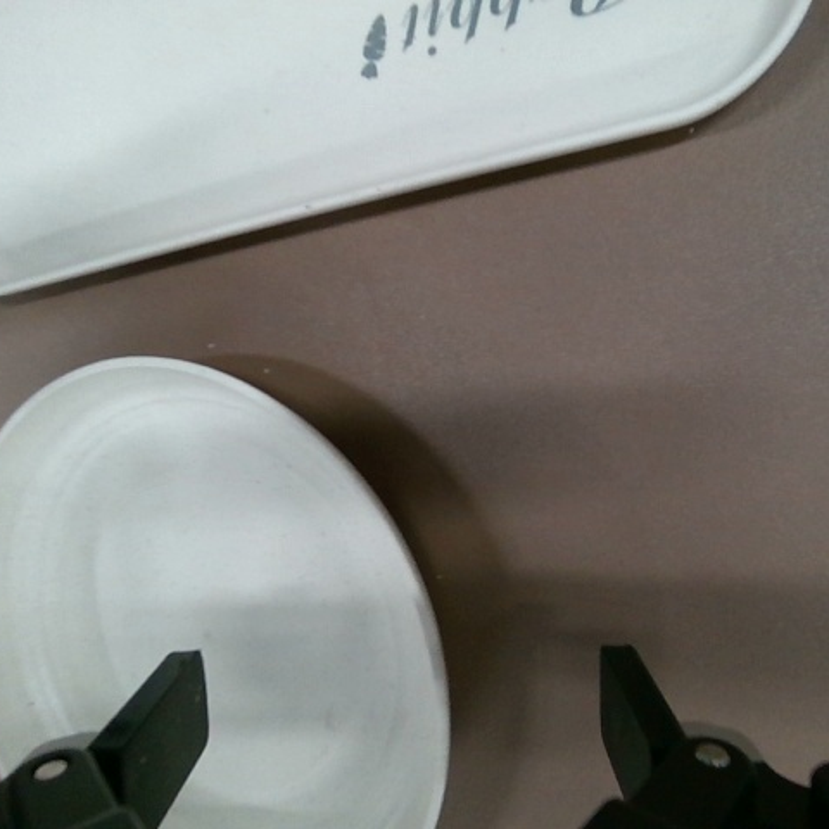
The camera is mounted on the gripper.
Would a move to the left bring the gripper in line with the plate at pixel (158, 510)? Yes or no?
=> Yes.
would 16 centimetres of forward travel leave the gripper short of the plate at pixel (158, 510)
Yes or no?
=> No.
